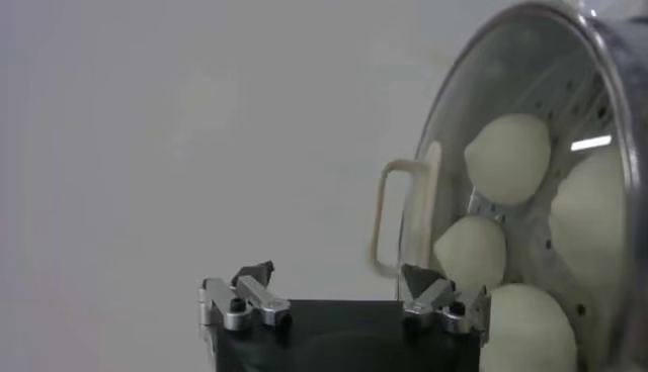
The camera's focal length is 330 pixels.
the cover at (567, 70) vs the surface at (55, 65) nearer ... the cover at (567, 70)
the surface at (249, 86) distance to camera ... 598 mm
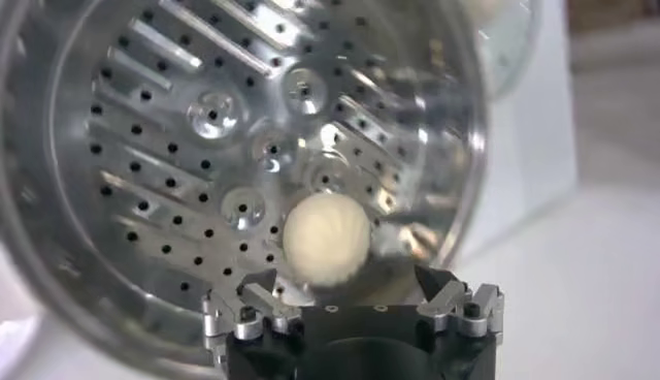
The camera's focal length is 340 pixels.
the surface at (425, 95) vs the surface at (90, 358) nearer ... the surface at (425, 95)
the tray at (197, 155) distance to camera ... 246 mm
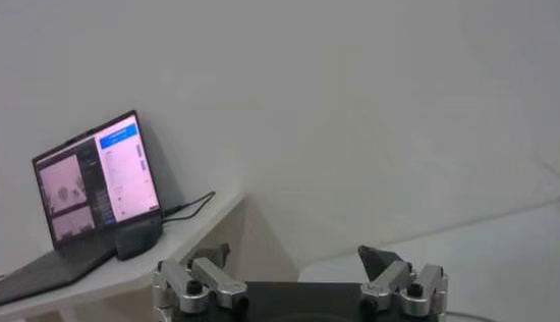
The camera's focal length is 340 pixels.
the surface at (188, 154) vs the surface at (529, 133) nearer ... the surface at (529, 133)
the laptop at (93, 188) distance to camera ... 800 mm
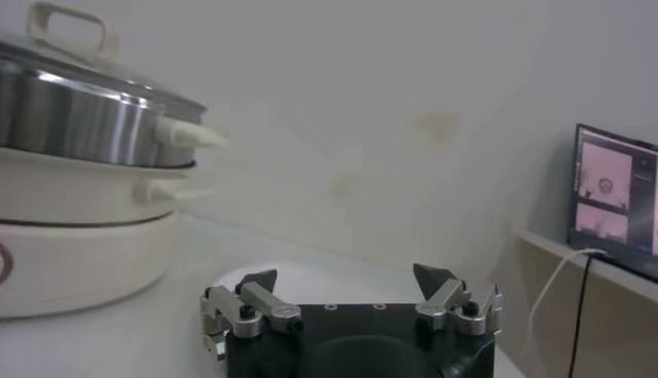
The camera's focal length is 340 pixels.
the surface at (218, 80) vs the steamer at (83, 113) nearer ... the steamer at (83, 113)
the surface at (128, 312) distance to camera ... 345 mm
